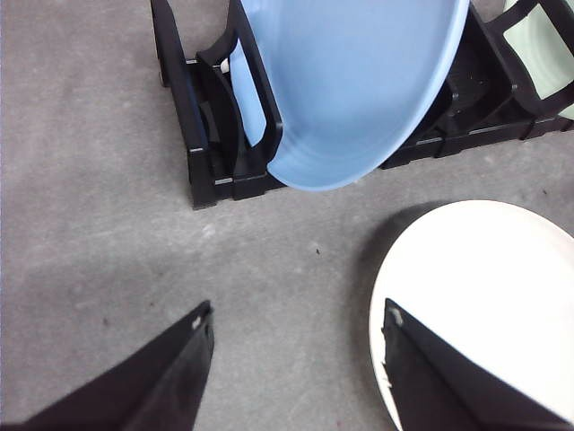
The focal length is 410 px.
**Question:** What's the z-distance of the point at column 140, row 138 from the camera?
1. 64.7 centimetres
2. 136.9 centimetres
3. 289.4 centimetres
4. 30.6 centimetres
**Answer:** 4

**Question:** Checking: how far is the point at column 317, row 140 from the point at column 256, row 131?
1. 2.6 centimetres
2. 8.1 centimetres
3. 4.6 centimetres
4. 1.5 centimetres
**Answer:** 3

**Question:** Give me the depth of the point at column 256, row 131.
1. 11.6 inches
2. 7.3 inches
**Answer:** 1

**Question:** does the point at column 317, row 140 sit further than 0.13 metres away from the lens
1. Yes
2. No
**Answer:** 1

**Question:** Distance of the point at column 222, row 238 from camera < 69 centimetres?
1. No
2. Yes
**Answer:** 2

